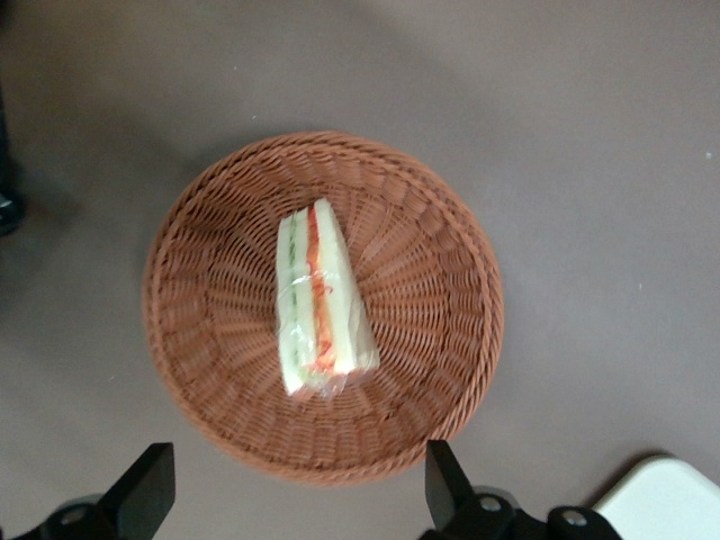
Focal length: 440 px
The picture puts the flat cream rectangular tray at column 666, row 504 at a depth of 41.6cm.
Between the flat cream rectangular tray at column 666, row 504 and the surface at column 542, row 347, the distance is 19.9cm.
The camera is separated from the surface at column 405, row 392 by 39.9cm.
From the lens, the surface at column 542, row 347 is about 40.0cm away.
